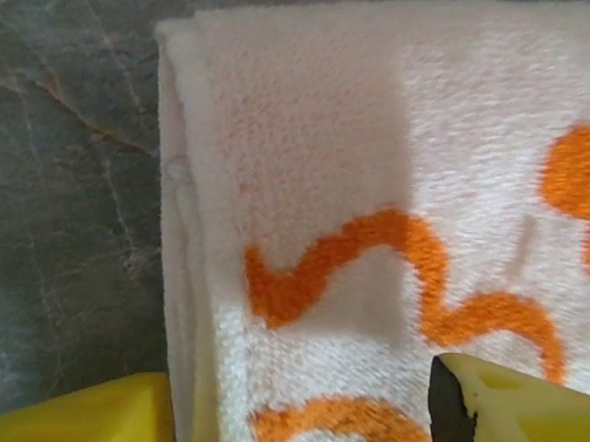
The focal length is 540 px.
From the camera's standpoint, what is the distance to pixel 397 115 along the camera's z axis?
0.091m

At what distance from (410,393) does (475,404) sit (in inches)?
1.21

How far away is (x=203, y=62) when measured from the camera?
8.4cm

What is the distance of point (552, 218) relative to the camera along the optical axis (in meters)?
0.103

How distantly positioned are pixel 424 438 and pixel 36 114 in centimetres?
9.2

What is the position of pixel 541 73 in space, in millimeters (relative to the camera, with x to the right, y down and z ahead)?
(45, -27, 96)

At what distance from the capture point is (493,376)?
0.079 meters

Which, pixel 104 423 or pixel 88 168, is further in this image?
pixel 88 168

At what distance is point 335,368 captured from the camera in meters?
0.096

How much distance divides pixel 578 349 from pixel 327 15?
0.270ft

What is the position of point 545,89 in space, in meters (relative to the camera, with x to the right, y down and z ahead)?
(0.045, -0.024, 0.096)

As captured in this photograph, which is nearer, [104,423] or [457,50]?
[104,423]

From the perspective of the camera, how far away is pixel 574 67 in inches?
3.82

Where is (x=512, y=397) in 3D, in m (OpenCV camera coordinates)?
(0.029, 0.023, 0.073)

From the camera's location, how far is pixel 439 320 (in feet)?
0.333

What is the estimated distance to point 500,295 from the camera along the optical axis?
0.341ft

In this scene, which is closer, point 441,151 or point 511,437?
point 511,437

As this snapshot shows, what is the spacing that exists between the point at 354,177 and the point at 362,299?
0.022m

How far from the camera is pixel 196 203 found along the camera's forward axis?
0.274 ft

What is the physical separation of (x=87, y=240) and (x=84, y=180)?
0.43 inches
